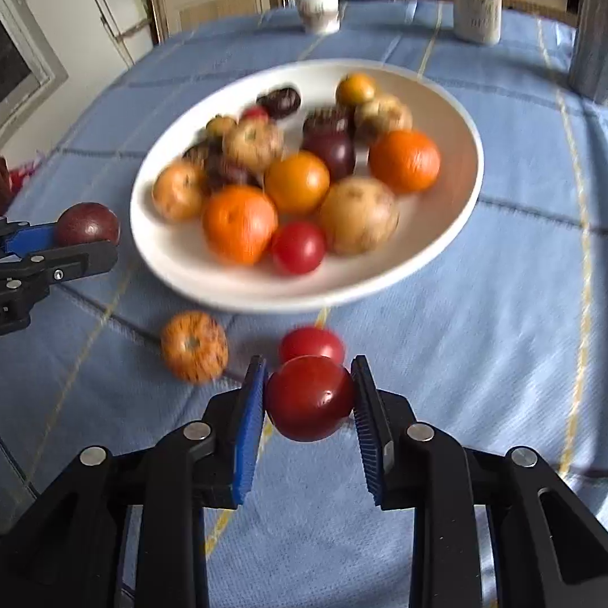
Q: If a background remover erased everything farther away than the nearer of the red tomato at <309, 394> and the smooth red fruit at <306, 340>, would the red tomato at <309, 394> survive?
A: yes
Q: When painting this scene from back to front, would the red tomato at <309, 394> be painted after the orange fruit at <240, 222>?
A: yes
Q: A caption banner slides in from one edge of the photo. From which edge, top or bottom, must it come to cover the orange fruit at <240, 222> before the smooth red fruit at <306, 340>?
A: top
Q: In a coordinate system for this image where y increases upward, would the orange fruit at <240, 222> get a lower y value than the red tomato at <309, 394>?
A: no
